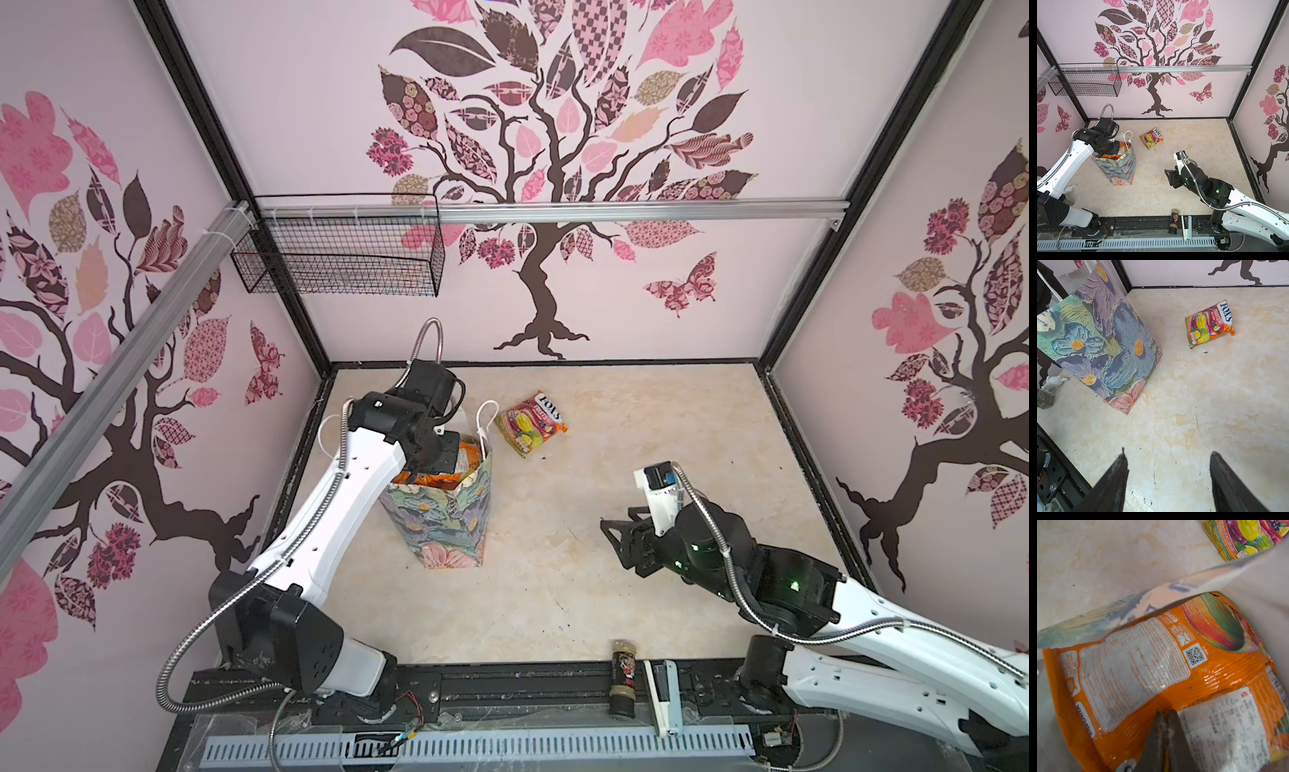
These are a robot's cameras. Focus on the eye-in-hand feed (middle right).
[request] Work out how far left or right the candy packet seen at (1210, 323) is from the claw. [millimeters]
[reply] 127 millimeters right, approximately.
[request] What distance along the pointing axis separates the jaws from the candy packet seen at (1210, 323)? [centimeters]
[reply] 36.8 centimeters or so.
